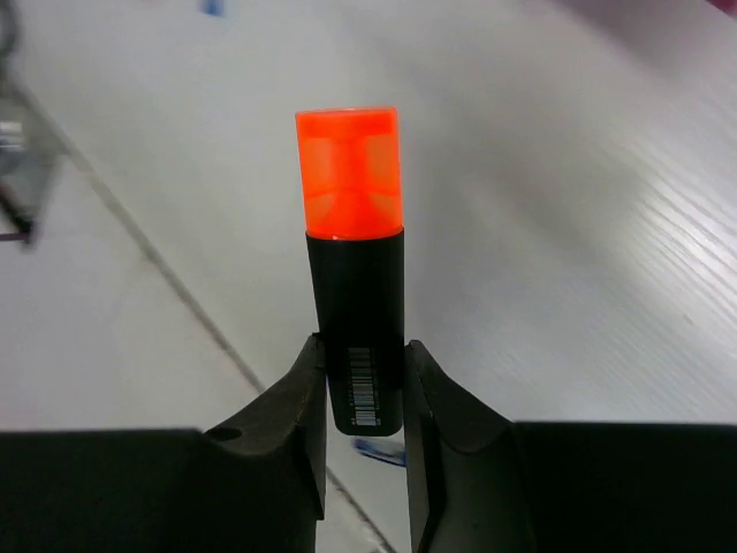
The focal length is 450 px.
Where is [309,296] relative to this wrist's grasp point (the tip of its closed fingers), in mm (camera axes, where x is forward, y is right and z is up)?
(154, -42, 12)

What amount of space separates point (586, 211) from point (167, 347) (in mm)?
322

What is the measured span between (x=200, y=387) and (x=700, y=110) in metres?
0.36

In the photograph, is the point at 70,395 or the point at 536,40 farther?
the point at 70,395

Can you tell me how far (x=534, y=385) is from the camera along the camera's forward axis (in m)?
0.25

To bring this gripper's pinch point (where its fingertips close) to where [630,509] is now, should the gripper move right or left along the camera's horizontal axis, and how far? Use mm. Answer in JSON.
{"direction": "right", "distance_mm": 20}

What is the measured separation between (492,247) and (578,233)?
0.143ft

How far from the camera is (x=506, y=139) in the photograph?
23.2 centimetres

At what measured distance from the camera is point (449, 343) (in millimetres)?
265

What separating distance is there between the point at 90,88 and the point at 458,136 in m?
0.31

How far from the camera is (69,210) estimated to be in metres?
0.39

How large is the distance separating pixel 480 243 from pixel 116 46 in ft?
1.03

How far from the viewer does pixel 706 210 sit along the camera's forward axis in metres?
0.20

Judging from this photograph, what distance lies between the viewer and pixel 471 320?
0.842 feet

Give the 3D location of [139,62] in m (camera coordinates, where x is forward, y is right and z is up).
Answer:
(0.333, -0.176, 0.163)

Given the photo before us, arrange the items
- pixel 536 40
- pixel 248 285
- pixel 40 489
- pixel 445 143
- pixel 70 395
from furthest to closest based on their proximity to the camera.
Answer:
pixel 70 395, pixel 248 285, pixel 445 143, pixel 536 40, pixel 40 489

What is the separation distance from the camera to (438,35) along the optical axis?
0.779ft

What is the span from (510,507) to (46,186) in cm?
48.6

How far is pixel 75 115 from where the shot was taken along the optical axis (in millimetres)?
374

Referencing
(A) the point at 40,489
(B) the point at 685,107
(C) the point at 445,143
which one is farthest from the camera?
(C) the point at 445,143

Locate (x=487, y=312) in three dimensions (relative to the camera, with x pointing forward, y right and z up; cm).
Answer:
(25.2, 6.1, -1.7)

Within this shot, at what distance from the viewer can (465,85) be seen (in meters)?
0.24

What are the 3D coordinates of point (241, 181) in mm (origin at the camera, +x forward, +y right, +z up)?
(311, -93, 69)

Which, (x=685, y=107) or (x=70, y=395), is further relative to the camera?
(x=70, y=395)

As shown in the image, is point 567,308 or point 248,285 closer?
point 567,308

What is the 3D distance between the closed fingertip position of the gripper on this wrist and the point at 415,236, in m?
0.13

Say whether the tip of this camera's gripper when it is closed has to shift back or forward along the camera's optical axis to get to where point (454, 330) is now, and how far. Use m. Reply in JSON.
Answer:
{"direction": "forward", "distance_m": 0.113}
